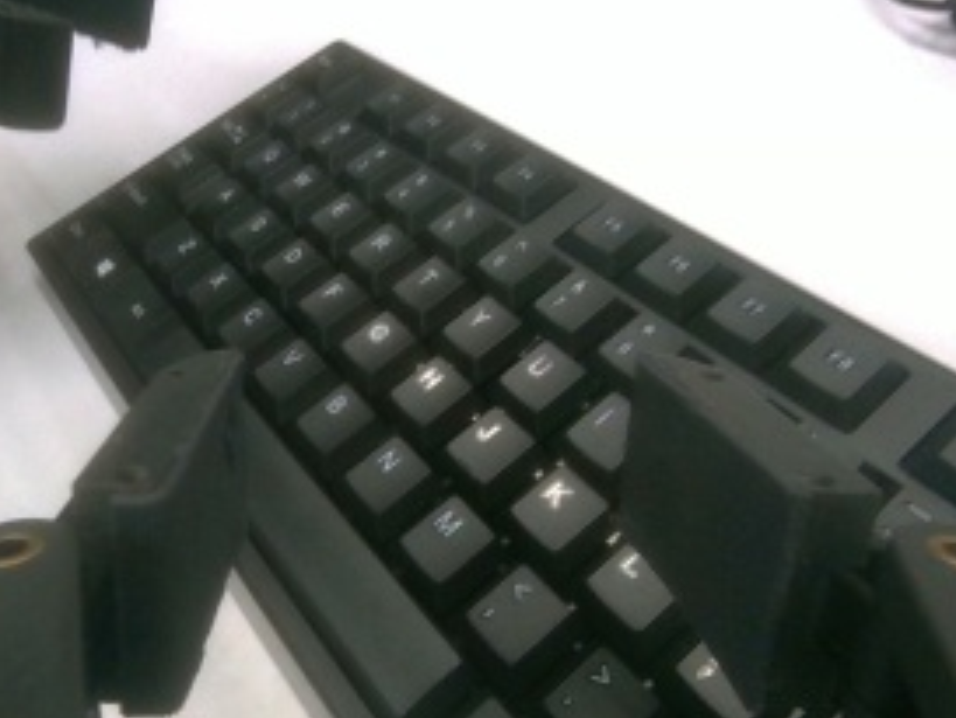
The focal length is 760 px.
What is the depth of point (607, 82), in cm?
25.1
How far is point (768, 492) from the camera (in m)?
0.07
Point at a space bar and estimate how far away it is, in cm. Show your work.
Position in the image: (397, 656)
Endpoints: (299, 600), (366, 549)
Size in the image = √((366 - 299)² + (600 - 549)²) = 84 px
Real size ≈ 1.6 cm
Depth = focal length · real size / size in the image = 760 · 1.6 / 84 = 14.5 cm
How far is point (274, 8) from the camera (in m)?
0.33
